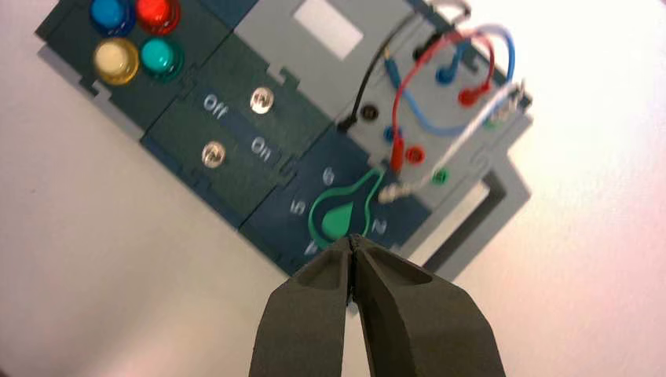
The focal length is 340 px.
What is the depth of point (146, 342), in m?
0.345
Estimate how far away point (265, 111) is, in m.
0.244
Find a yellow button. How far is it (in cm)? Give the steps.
Location: (116, 54)
Edge pixels: (116, 38), (116, 84)
Span in pixels = 84 - 38 = 46 px
Real span ≈ 3.3 cm
Depth = focal length · real span / span in pixels = 340 · 3.3 / 46 = 24.4 cm
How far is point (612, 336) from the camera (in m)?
0.335
